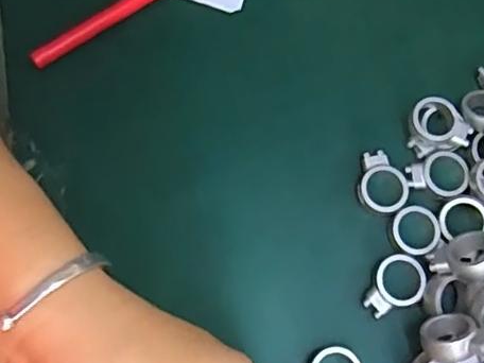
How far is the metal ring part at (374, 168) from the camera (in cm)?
31.7
